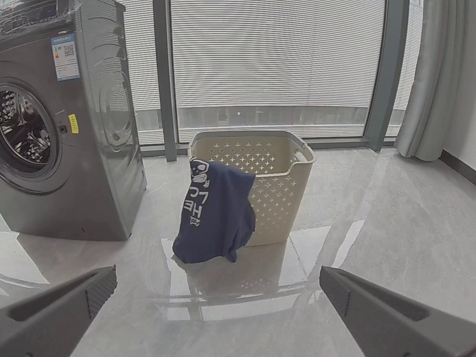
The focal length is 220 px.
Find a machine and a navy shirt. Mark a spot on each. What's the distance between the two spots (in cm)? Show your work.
Machine: at (39, 86), depth ≈ 48.3 cm
Navy shirt: at (216, 214), depth ≈ 60.5 cm
Offset across the image ≈ 59.7 cm
Depth offset = 60.5 - 48.3 = 12.2 cm
Straight-line distance = sqrt(offset across the image^2 + depth offset^2) = sqrt(59.7^2 + 12.2^2) = 60.9 cm
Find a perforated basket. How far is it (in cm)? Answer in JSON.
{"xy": [280, 160], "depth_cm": 84.4}
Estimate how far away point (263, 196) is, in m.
0.642
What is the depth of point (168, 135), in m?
1.272
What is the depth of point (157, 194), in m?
1.050
